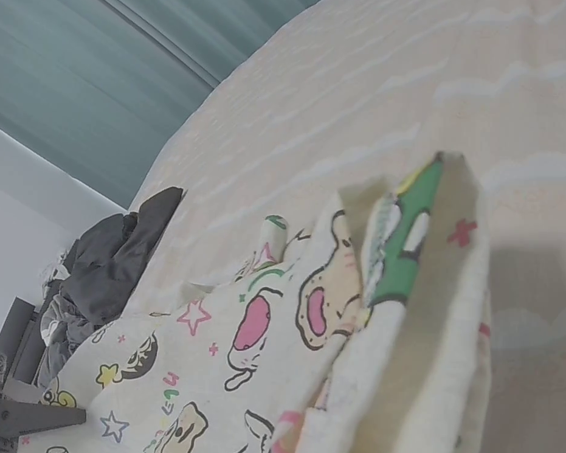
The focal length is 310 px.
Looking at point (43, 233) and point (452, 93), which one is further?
point (43, 233)

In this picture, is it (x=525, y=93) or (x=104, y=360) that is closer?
(x=525, y=93)

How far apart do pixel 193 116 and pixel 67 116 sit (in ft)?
4.20

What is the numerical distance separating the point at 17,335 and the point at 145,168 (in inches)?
62.65

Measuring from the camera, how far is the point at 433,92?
0.22 meters

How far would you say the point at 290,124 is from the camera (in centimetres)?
38.6

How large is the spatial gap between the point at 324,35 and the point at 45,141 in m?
2.53

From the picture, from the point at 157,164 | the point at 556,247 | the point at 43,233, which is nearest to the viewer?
the point at 556,247

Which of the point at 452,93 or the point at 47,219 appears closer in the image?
the point at 452,93

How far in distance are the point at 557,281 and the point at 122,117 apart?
91.52 inches

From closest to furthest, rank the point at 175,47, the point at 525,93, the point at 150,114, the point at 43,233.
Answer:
the point at 525,93
the point at 175,47
the point at 150,114
the point at 43,233

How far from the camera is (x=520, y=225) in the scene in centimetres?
11.5

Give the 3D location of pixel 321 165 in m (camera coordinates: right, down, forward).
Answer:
(0.033, -0.052, 0.268)

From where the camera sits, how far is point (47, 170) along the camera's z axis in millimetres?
2300

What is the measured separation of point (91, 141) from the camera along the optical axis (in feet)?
7.06

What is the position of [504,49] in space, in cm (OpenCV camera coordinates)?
(15.0, -13.0, 18.1)

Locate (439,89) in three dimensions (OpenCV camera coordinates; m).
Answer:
(0.111, -0.103, 0.209)

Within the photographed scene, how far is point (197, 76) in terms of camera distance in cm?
166.7

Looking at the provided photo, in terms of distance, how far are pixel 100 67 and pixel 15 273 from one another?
165.4cm

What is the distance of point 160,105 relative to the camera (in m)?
1.87

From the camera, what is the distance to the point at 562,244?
98mm

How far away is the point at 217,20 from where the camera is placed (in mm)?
1420

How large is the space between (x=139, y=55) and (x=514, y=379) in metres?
2.03
